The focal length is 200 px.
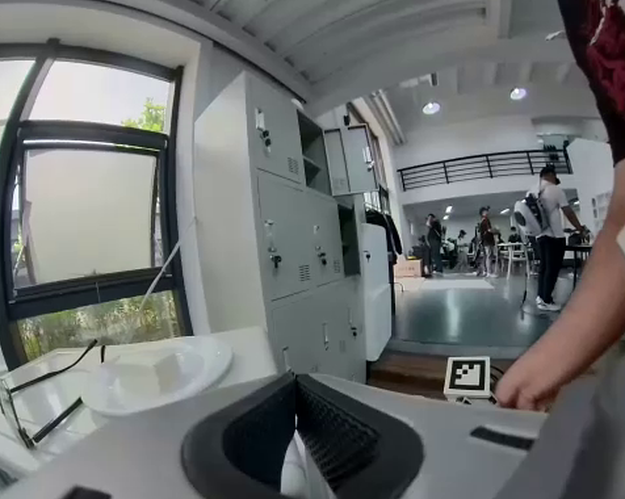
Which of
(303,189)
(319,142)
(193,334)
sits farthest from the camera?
(319,142)

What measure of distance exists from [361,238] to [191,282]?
94.8cm

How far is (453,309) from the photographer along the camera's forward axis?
2.162 m

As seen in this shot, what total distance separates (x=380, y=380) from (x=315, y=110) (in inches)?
101.56

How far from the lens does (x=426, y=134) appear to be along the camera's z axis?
467.0cm

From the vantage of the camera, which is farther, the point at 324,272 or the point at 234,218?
the point at 324,272

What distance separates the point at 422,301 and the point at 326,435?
3.112 metres

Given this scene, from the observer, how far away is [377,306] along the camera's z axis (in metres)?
1.367

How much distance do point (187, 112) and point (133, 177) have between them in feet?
1.615

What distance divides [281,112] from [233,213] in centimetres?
51.0

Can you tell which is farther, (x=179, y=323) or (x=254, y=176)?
(x=179, y=323)

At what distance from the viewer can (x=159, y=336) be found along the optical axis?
3.049 feet

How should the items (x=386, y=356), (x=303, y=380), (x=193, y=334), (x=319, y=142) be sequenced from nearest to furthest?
(x=303, y=380), (x=193, y=334), (x=319, y=142), (x=386, y=356)

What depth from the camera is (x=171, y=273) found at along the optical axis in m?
0.918

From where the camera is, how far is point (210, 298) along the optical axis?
776 mm

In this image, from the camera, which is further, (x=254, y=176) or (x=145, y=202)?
(x=145, y=202)

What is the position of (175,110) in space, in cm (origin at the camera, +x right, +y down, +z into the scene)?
(-82.9, -91.4, 96.9)

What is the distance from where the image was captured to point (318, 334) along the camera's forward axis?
81.4cm

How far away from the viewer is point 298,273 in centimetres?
74.5

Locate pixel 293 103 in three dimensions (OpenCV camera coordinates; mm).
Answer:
(-77, -723, 874)

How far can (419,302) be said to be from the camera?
8.641ft

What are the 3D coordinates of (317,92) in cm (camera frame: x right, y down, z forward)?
(8.0, -163.9, 182.8)

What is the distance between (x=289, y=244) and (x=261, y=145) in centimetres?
37.2
